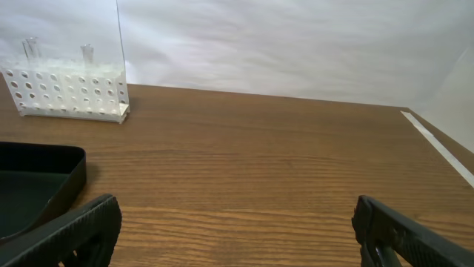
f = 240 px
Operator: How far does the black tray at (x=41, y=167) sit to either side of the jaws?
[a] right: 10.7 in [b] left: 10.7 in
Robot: b
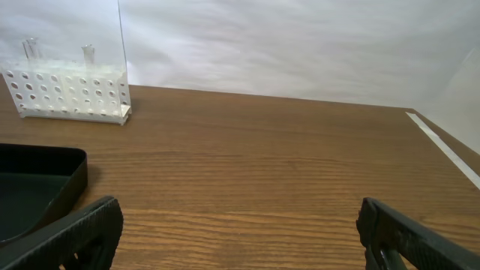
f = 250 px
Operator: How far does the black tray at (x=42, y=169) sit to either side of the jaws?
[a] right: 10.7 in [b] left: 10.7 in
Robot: b
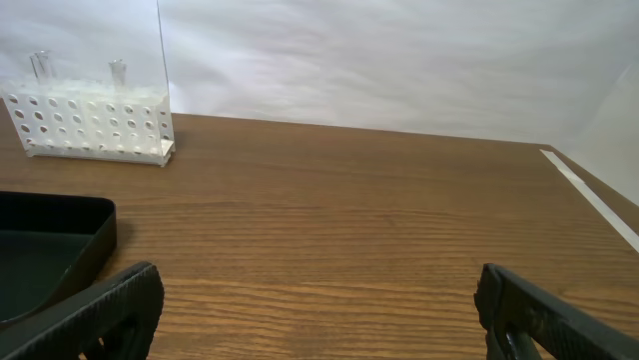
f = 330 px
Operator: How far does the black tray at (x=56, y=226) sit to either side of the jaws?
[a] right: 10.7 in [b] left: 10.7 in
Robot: b
